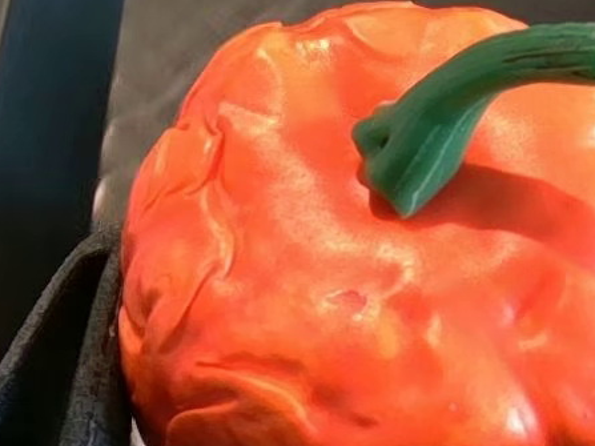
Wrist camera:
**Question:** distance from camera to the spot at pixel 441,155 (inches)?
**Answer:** roughly 3 inches

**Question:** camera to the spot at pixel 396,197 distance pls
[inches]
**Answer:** roughly 3 inches

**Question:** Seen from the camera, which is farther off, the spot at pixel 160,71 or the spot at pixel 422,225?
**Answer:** the spot at pixel 160,71

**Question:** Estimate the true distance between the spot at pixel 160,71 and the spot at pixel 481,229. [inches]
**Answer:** roughly 6 inches

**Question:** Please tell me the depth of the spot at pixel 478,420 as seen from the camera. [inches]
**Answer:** roughly 3 inches

